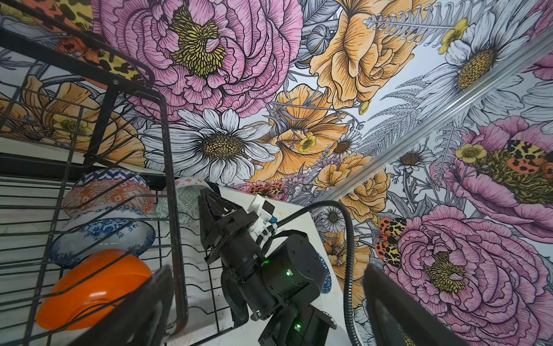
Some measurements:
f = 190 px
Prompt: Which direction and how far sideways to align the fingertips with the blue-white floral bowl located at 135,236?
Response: left: 23.1 centimeters

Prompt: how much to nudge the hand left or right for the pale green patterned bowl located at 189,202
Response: left: 19.3 centimeters

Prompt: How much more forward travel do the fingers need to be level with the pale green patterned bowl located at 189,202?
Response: 31.3 centimeters

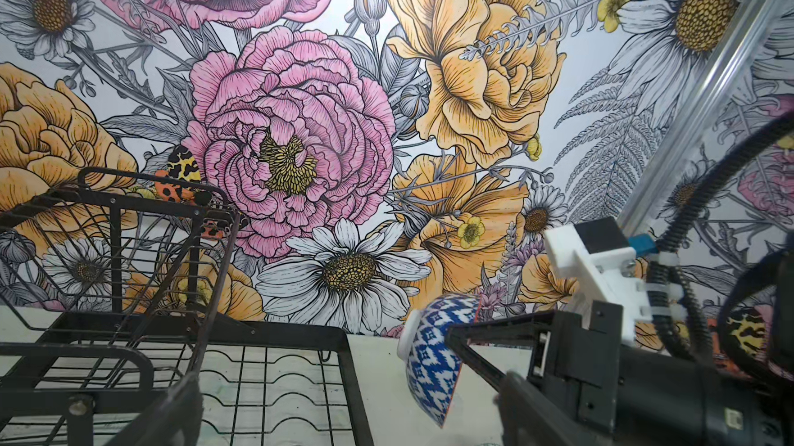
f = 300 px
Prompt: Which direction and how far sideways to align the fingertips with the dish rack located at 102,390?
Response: left: 13.7 centimeters

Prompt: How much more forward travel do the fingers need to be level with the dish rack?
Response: 4.6 centimeters

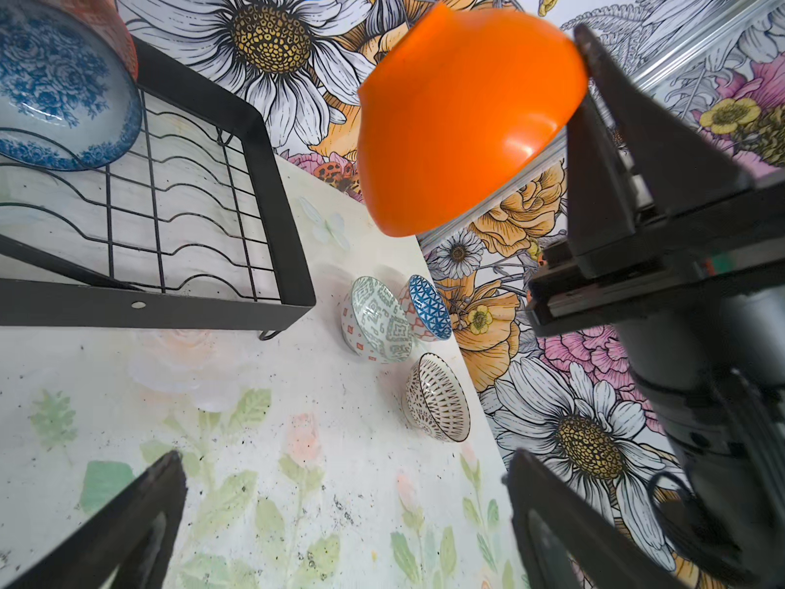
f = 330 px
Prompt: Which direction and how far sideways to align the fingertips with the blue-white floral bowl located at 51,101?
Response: left: 25.0 centimeters

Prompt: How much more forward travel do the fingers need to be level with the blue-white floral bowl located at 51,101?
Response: 24.9 centimeters

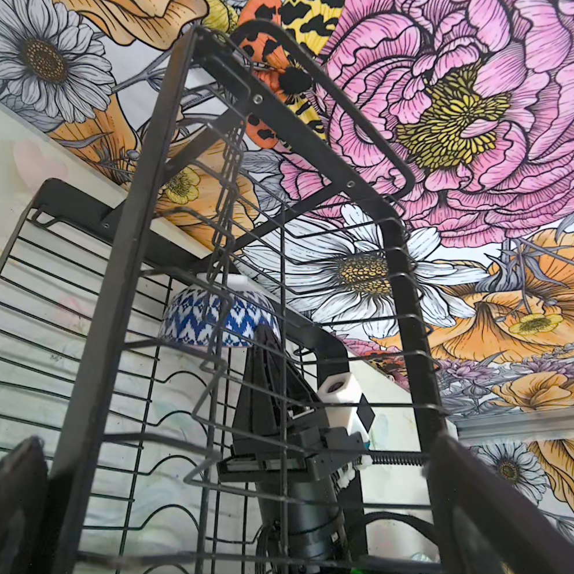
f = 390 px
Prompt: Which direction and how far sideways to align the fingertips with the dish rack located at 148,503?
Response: left: 7.7 centimeters

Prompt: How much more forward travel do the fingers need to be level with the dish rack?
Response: 13.3 centimeters

